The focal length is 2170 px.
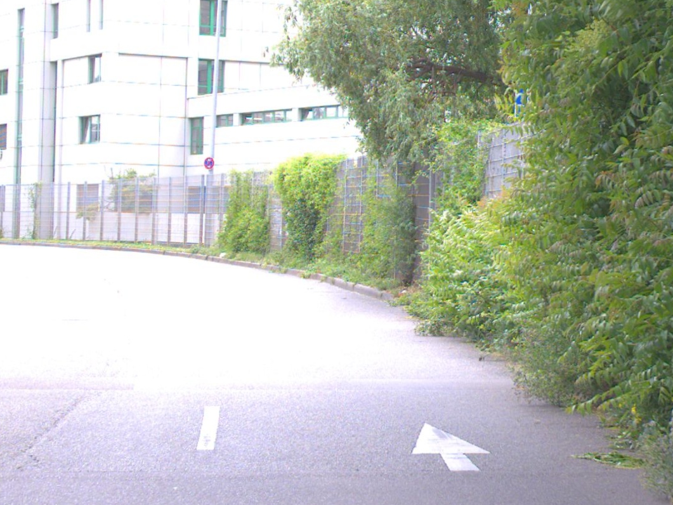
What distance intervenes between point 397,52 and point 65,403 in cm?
2016

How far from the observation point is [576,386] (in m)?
16.7

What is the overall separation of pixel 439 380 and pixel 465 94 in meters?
17.6

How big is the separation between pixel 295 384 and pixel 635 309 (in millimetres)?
7695

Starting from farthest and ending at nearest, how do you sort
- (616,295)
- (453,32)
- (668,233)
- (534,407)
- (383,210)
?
(383,210), (453,32), (534,407), (616,295), (668,233)

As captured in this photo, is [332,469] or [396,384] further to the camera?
[396,384]

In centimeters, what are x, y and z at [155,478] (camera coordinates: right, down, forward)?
(-108, 134, 1308)

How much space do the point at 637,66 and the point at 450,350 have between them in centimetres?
1285

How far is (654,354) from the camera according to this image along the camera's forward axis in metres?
12.8

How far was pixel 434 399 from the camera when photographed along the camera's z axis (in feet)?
60.9

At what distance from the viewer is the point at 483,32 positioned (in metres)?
37.5

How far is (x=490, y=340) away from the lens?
25.3m

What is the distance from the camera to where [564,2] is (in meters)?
15.7

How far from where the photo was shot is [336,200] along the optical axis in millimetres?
51072

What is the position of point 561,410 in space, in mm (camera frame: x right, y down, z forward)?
(1789, 1245, 17250)

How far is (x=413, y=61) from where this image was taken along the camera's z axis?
36191mm

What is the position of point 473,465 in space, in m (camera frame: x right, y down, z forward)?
(0.86, 1.32, 13.58)

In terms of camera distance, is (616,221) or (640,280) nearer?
(640,280)

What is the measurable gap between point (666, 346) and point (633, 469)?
1.20m

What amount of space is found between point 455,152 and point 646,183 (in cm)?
2211

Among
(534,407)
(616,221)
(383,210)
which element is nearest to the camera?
(616,221)

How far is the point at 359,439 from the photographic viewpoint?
15.3 metres

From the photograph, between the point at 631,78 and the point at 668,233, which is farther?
the point at 631,78
